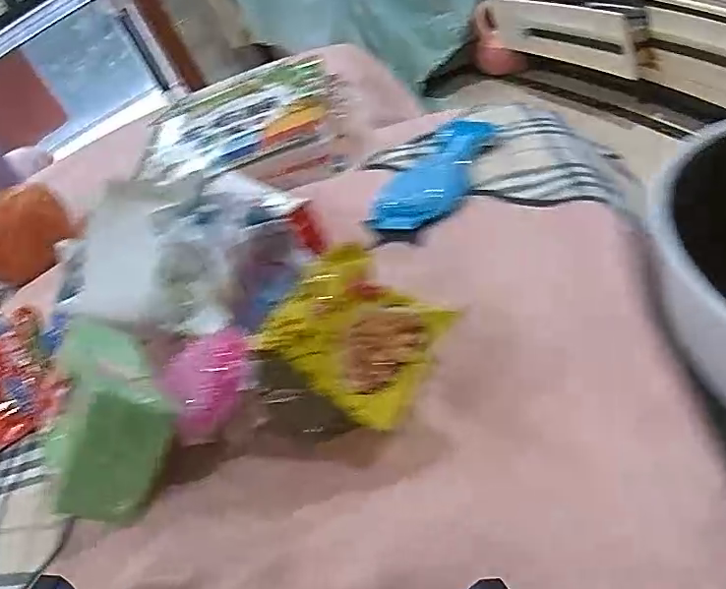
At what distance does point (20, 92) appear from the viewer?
3.328m

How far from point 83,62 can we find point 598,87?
3189 millimetres

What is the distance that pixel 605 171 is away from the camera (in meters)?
0.301

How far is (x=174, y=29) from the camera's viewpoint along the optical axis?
2457 mm

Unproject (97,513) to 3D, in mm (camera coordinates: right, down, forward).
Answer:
(-92, 75, 186)

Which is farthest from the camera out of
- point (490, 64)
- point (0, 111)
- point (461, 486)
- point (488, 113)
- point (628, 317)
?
point (0, 111)

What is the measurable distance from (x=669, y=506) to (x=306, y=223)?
210 mm

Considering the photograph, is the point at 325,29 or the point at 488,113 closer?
the point at 488,113

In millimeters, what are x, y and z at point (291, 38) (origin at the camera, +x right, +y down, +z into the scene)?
(-218, -925, 2028)

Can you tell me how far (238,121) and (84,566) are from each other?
35.0 cm

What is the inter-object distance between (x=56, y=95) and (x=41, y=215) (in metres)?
3.676

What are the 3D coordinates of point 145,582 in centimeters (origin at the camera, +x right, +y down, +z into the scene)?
(-7.1, 9.4, 17.4)

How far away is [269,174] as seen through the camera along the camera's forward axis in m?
0.380

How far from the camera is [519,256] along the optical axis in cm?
24.7

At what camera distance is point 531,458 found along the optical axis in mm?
169

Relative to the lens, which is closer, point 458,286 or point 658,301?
point 658,301

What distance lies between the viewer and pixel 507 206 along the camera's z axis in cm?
27.9

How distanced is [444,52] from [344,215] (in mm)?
1591

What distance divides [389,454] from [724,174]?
0.646 feet

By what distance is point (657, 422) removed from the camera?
16.2 centimetres

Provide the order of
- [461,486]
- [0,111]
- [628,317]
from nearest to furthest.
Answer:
[461,486] < [628,317] < [0,111]

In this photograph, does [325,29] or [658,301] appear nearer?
[658,301]

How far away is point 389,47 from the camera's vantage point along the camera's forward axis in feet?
5.515
